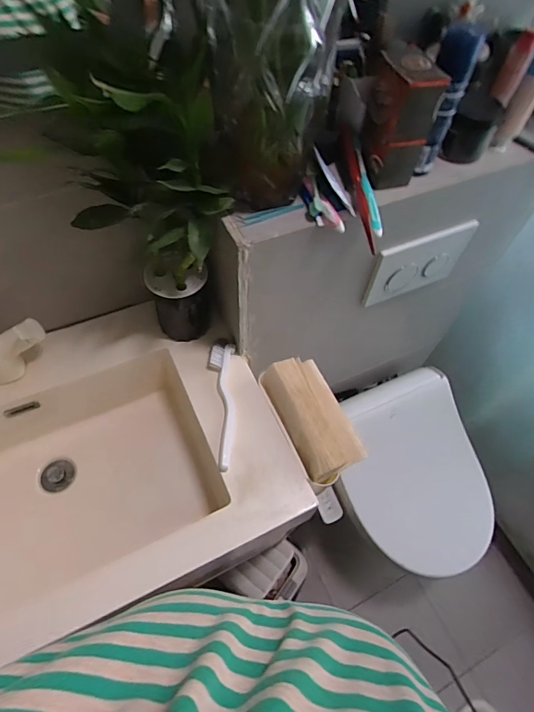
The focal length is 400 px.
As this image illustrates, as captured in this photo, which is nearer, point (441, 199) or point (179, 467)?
point (179, 467)

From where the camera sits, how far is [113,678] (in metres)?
0.225

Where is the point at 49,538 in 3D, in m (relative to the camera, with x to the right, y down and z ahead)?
(-0.389, 0.326, 0.712)

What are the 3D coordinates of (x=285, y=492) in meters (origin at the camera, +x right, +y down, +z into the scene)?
(0.029, 0.221, 0.643)

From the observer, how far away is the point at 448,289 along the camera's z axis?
1.161 m

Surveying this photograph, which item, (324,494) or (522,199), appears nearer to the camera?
(522,199)

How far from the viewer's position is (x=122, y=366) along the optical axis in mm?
770

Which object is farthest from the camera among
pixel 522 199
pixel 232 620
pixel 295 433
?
pixel 522 199

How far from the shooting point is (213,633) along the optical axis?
0.875 ft

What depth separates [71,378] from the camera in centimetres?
75.1

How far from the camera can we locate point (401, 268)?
0.758 metres

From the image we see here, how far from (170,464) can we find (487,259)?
35.30 inches

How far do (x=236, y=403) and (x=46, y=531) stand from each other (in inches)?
16.33

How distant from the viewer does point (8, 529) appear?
27.84 inches

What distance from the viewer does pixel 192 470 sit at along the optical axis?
777mm

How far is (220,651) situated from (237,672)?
0.62 inches

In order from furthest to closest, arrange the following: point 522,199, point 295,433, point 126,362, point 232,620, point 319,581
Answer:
point 319,581 > point 522,199 > point 126,362 > point 295,433 > point 232,620

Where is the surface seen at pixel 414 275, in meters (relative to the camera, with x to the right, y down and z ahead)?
(0.298, -0.162, 0.804)

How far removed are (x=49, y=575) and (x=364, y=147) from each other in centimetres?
87.8

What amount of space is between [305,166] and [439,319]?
866mm

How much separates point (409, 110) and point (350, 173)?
117 mm

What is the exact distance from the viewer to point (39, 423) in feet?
2.455

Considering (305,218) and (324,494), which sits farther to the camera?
(324,494)
